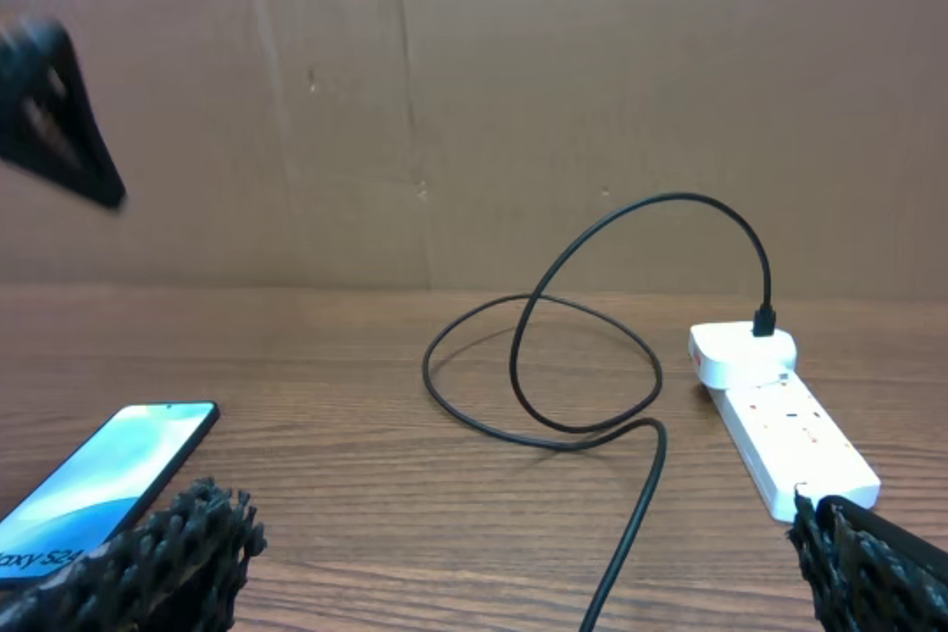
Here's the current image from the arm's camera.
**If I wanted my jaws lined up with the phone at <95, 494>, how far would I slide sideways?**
0.272 meters left.

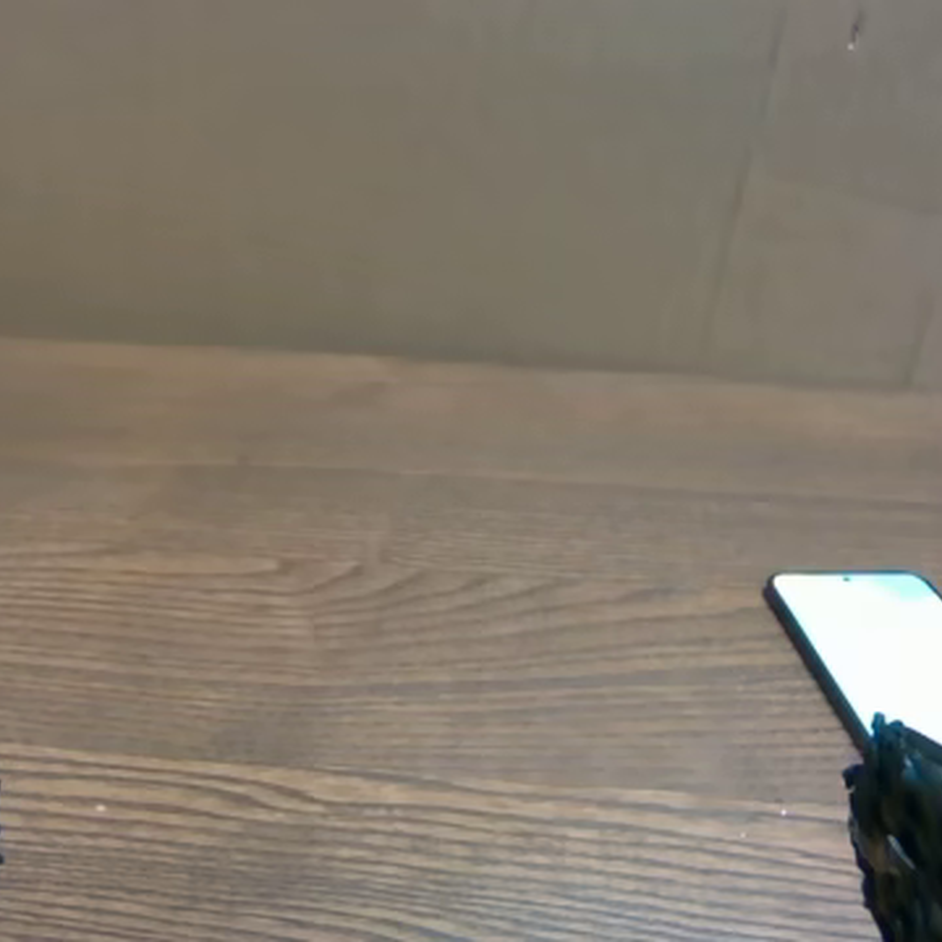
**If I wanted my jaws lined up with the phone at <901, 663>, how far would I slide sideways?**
0.203 meters right.

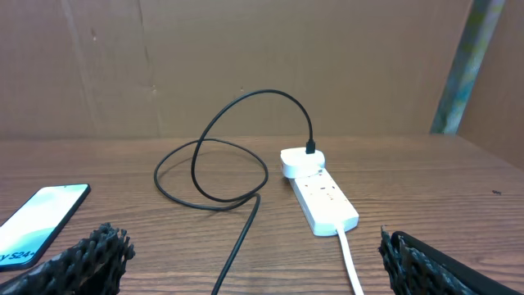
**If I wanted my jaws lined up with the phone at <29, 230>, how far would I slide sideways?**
0.295 meters left.

